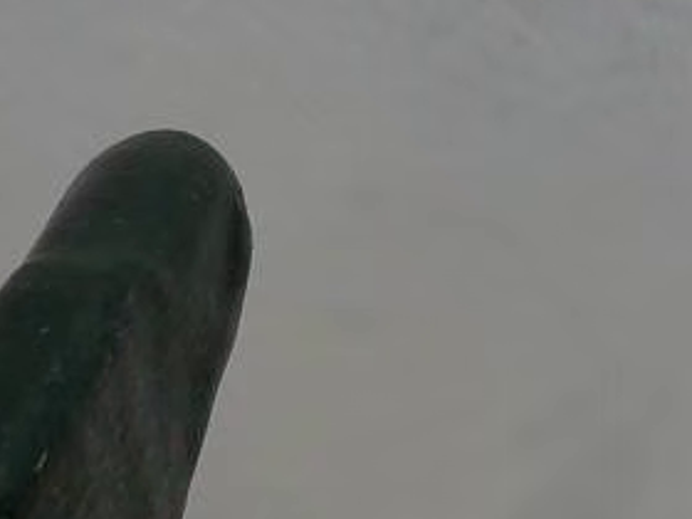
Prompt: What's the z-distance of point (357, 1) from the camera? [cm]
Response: around 19.4 centimeters

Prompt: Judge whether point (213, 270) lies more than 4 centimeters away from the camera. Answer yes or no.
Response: yes

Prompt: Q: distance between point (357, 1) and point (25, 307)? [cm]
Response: around 13.4 centimeters

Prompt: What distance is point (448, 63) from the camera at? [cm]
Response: around 20.6 centimeters

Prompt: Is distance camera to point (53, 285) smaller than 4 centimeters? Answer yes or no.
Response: no

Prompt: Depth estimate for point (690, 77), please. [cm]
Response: around 22.0 centimeters

